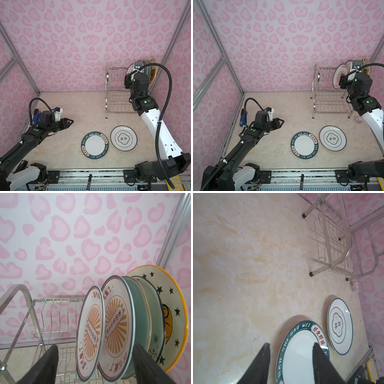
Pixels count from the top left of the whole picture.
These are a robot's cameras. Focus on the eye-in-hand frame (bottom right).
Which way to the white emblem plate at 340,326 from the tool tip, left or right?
right
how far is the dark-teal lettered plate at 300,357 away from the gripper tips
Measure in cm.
24.7 cm
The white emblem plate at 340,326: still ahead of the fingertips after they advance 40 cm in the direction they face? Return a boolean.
false
